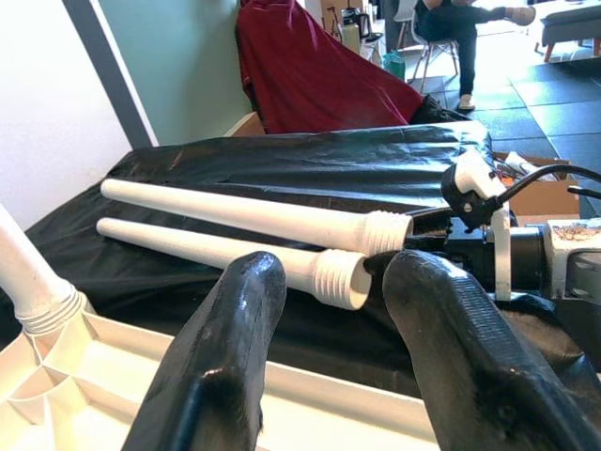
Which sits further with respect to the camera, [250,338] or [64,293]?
[64,293]

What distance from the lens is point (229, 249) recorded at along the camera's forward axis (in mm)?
386

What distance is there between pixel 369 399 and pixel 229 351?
208 millimetres

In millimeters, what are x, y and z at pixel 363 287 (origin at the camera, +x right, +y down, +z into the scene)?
(46, 48, 294)

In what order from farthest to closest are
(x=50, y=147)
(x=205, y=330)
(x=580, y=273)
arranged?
1. (x=50, y=147)
2. (x=580, y=273)
3. (x=205, y=330)

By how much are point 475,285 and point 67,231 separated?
2.024 ft

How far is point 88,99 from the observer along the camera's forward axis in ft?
2.61

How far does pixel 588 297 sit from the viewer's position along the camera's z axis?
0.25 m

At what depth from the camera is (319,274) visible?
0.970 feet

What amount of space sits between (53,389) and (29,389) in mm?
23

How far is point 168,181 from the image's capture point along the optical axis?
2.112 ft

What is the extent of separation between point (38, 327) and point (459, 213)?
35.6 cm

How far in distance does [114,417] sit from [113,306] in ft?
0.43

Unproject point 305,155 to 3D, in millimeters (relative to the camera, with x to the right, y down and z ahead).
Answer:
(3, -112, 616)

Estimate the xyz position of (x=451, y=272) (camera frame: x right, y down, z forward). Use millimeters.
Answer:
(30, 10, 78)

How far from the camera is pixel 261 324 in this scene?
77mm

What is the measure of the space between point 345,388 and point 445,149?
0.41 meters

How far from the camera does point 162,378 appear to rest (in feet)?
0.20

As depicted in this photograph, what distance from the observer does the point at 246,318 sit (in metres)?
0.07

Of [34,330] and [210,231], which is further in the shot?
[210,231]

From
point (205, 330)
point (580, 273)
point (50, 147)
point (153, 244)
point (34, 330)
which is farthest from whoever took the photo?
point (50, 147)

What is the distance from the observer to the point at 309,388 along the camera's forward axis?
26.1 centimetres

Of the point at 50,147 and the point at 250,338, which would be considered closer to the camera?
the point at 250,338
